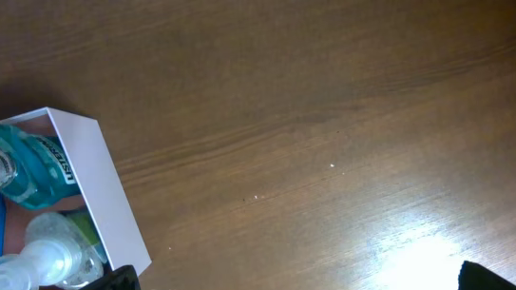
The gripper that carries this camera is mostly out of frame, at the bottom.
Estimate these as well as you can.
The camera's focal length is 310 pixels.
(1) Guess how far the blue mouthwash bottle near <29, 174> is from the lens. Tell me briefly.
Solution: Estimated at 24.6 centimeters.
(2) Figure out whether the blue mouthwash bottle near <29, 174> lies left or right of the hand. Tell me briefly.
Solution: left
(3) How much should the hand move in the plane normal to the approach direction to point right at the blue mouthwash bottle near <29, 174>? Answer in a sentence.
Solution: Go 20.9 centimeters left and 3.4 centimeters down.
